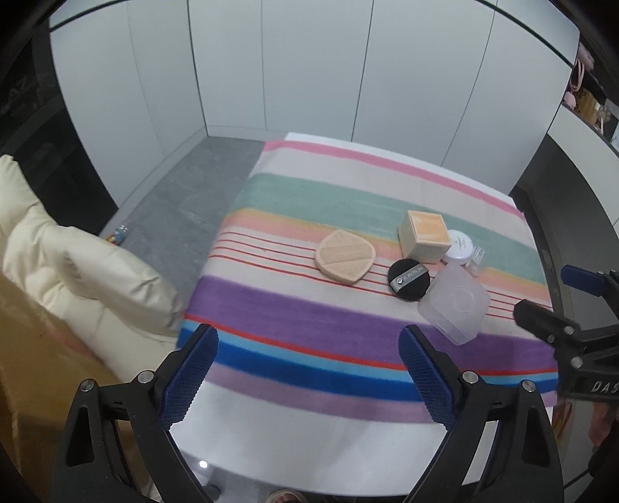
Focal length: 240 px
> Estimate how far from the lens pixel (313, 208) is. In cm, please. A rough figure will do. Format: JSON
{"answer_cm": 32}
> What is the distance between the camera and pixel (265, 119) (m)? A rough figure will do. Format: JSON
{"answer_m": 1.10}
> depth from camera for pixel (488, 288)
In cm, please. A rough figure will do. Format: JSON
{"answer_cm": 27}
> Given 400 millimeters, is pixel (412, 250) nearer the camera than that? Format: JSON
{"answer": true}
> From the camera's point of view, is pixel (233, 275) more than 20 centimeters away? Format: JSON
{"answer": true}
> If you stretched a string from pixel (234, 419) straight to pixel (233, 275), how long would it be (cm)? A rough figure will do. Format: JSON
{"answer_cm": 16}
